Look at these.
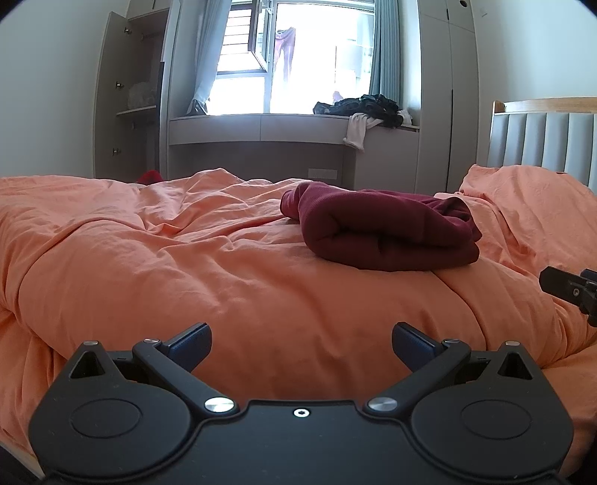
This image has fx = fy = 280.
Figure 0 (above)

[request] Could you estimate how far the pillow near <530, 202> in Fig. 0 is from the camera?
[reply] ~54.0 centimetres
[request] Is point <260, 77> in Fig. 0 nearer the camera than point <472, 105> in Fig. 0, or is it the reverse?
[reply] point <472, 105> in Fig. 0
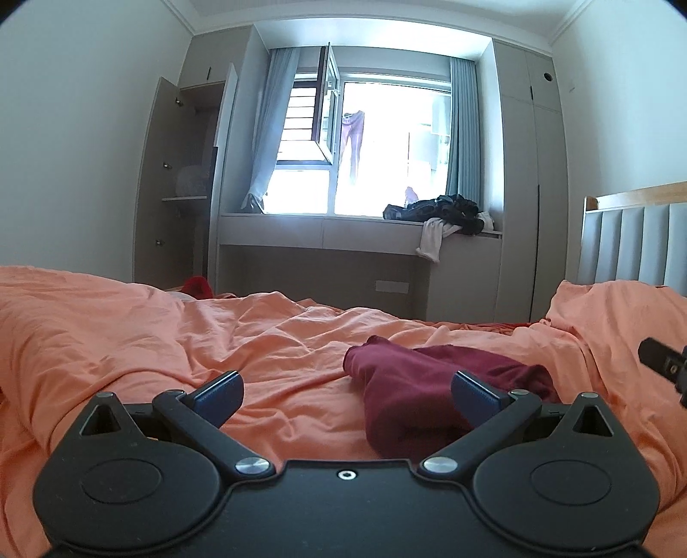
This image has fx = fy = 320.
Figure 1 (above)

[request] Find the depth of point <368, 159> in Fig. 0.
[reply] ~183.9 centimetres
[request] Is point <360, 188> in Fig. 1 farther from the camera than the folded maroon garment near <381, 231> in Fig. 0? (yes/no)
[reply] yes
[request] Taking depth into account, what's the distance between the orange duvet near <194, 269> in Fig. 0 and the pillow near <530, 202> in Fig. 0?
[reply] ~77.2 centimetres
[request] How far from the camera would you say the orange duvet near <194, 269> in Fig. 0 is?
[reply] ~23.8 centimetres
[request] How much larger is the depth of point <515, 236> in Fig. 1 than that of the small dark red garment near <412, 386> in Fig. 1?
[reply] ~160.5 centimetres
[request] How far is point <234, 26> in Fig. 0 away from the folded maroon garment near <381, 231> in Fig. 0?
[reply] ~283.5 centimetres
